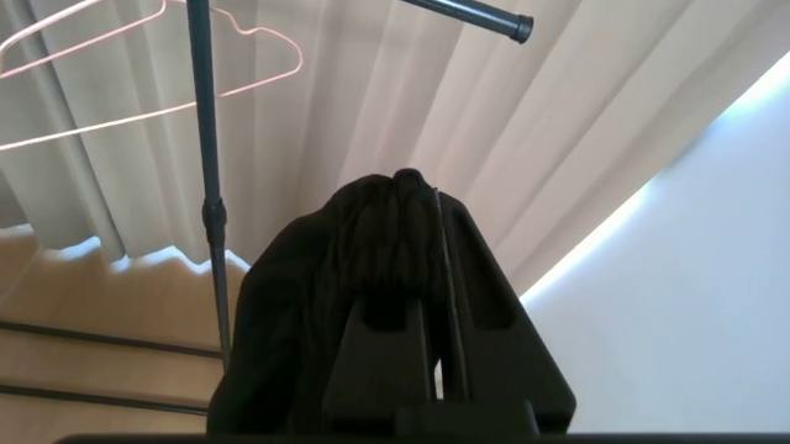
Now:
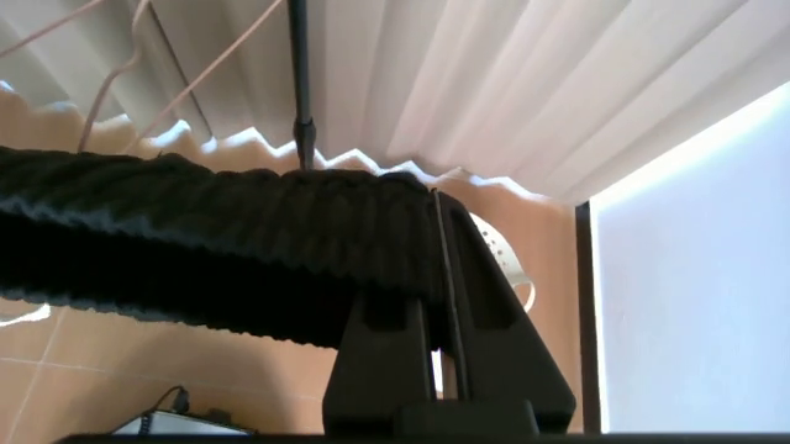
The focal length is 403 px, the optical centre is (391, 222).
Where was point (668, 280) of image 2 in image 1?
[594, 384]
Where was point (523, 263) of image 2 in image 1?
hidden
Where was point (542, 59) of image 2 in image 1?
[449, 176]
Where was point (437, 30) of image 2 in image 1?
[354, 149]
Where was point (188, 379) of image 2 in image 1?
out of view
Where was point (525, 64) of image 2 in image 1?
[434, 181]
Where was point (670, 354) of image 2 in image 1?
out of view
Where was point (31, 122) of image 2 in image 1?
out of view
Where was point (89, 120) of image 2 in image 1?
out of view
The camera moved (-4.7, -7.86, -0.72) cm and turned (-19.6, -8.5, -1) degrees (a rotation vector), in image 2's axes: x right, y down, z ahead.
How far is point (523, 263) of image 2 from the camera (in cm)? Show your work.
In image 1: hidden, so can't triangulate
Estimated depth ≈ 147.1 cm
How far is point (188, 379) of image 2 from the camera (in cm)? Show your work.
In image 1: out of view, so can't triangulate
Estimated depth ≈ 115.8 cm
